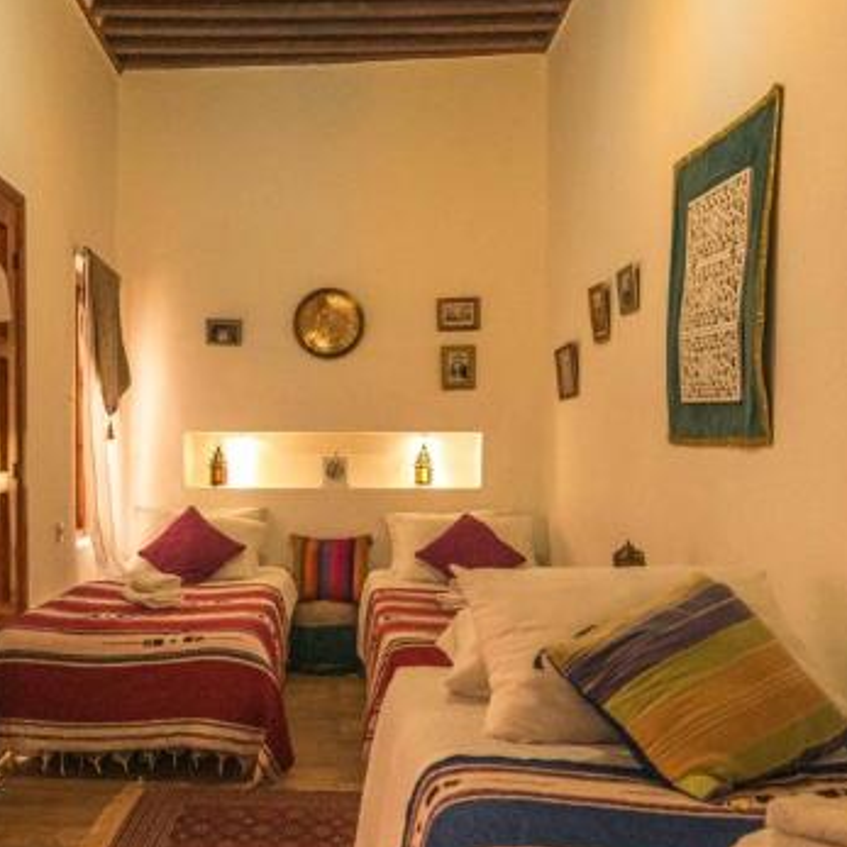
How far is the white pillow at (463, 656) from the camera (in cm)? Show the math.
Endpoints: (458, 610), (476, 702)
Physical size ≈ 22.2 cm
Size in the image = √((476 − 458)² + (702 − 610)²) = 94 px
Focal length ≈ 960 px
Distance from the camera = focal length × physical size / size in the image = 960 × 22.2 / 94 = 226.7 cm
